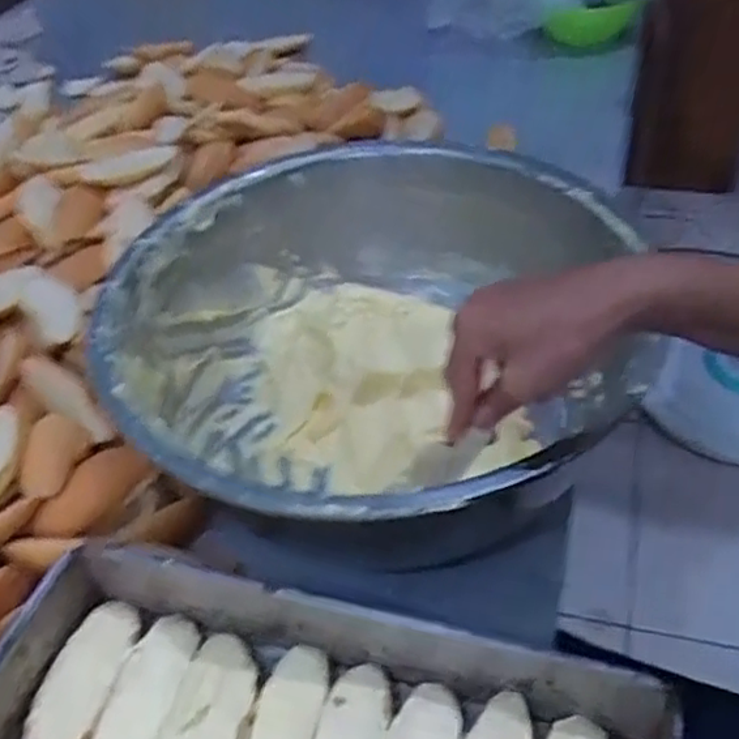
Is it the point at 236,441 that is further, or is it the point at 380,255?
the point at 380,255

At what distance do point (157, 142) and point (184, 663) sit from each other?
447 mm

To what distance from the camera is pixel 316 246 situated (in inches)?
28.78

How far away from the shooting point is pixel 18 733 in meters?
0.462

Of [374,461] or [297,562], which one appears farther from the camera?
[374,461]

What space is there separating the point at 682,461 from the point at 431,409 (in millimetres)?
824

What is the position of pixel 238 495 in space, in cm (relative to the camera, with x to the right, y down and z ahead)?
(-7.1, 6.8, 43.7)

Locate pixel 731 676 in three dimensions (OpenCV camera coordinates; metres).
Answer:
(0.506, 0.430, 1.121)

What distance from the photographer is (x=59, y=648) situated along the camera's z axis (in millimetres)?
488

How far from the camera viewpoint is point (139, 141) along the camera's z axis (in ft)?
2.331

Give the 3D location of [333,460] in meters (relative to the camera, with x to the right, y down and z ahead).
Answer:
(-0.028, 0.070, 0.624)

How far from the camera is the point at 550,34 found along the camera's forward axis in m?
1.213

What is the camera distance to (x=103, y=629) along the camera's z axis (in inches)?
19.81

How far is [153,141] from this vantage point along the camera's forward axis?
2.347ft

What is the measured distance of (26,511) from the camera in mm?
519

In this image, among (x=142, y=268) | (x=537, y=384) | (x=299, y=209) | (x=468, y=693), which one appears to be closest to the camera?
(x=537, y=384)

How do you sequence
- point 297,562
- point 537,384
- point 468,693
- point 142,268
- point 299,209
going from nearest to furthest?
point 537,384 → point 468,693 → point 297,562 → point 142,268 → point 299,209

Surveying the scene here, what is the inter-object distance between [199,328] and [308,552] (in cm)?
22.8

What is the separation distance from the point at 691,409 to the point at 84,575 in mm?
1015

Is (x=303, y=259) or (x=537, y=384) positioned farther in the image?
(x=303, y=259)

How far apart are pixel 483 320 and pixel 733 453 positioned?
1.050 m

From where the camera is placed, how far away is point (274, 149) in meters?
0.721

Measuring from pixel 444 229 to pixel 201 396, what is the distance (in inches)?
10.04
